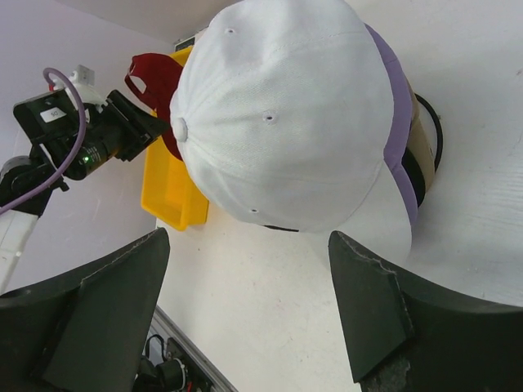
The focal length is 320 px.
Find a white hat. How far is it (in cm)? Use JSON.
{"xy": [282, 105], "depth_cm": 18.4}
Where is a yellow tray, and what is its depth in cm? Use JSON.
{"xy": [172, 196], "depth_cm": 81.6}
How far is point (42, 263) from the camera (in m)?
0.788
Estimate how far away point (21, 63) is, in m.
0.696
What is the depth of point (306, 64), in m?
0.179
